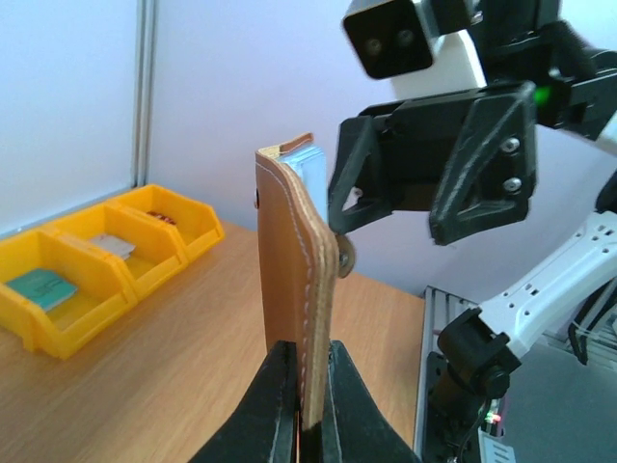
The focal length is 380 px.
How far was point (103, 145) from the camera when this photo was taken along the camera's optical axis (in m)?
0.80

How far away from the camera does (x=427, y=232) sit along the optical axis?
2.498ft

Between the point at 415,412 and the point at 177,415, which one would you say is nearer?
the point at 177,415

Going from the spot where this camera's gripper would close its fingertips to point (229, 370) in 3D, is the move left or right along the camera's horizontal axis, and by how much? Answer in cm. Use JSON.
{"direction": "left", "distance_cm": 10.1}

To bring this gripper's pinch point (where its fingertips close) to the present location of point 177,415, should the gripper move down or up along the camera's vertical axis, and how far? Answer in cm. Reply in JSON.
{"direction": "down", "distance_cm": 17.9}

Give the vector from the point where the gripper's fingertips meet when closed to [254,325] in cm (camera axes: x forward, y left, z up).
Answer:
(48.8, 8.0, -11.6)

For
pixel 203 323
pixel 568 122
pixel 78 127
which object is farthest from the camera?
pixel 78 127

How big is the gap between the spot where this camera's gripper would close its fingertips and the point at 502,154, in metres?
0.15

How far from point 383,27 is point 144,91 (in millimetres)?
774

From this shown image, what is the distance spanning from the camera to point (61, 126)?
0.69 meters

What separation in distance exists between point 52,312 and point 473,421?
22.82 inches

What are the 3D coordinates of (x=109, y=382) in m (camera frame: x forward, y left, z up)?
(0.443, 0.232, -0.182)

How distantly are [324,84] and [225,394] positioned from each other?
0.56m

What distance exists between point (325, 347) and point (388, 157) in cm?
18.1

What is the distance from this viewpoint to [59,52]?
0.64 m

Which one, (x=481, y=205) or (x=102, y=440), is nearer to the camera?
(x=481, y=205)

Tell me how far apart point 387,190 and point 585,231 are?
1.126 ft

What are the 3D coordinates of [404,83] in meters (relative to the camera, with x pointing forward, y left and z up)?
(0.217, -0.057, 0.084)

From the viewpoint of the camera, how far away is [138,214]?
63.5 centimetres

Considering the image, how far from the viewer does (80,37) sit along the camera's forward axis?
26.08 inches

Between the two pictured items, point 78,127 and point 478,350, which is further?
point 78,127

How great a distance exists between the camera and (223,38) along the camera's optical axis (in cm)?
74.3

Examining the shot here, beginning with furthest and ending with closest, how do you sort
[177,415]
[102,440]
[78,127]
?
1. [78,127]
2. [177,415]
3. [102,440]

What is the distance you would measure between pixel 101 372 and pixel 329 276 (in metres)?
0.48

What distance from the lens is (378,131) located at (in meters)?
0.23

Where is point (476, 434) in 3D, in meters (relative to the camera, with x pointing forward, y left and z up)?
(0.490, -0.225, -0.270)

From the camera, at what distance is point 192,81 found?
79.8 centimetres
